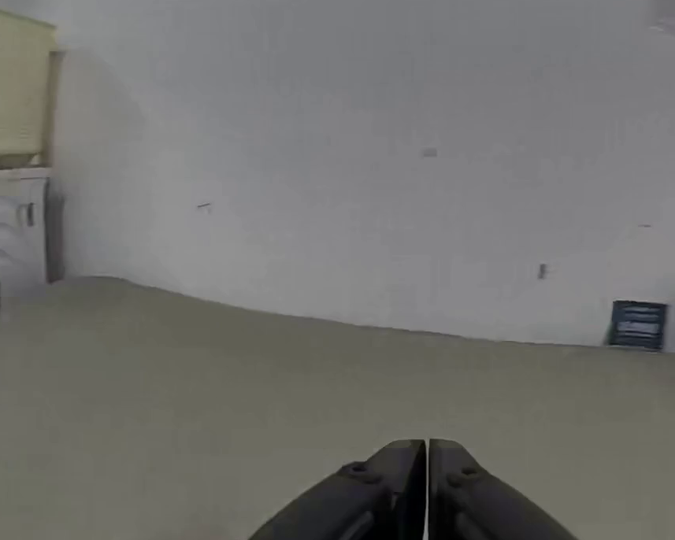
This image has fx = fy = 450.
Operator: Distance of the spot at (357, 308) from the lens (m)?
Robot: roughly 1.218 meters
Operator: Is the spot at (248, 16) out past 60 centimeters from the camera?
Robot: yes
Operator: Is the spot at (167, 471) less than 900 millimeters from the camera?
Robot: yes
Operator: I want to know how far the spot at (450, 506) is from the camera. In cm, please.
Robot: roughly 7.8 centimeters
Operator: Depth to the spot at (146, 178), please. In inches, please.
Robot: roughly 51.8 inches
